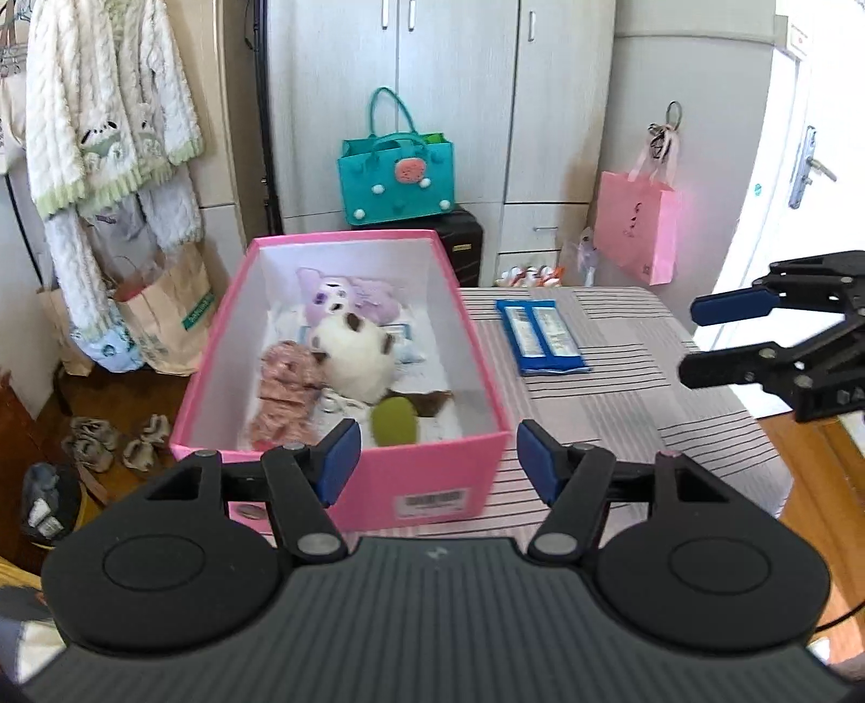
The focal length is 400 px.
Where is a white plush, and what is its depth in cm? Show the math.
Position in the image: (358, 362)
Edges: (313, 330), (392, 381)
Apparent span = √((392 - 313)² + (381 - 330)²) = 94 px
Real span ≈ 8.6 cm
Distance = focal length × real span / apparent span = 400 × 8.6 / 94 = 36.6 cm
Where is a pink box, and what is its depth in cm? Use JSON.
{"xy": [433, 482], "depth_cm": 23.8}
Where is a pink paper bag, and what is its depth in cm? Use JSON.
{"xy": [638, 208], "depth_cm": 97.6}
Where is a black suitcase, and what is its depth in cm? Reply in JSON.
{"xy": [460, 233], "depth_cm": 105.7}
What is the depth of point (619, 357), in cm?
45.6
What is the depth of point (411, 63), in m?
0.933
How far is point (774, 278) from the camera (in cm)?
16.5
